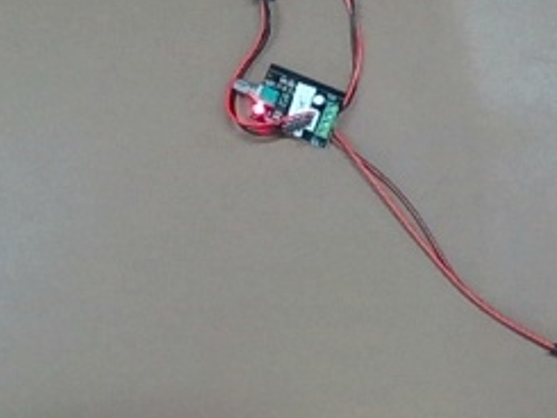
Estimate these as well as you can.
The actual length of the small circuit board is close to 5.0 cm.
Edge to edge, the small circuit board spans 3.3 cm.
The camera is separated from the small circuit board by 52.5 cm.
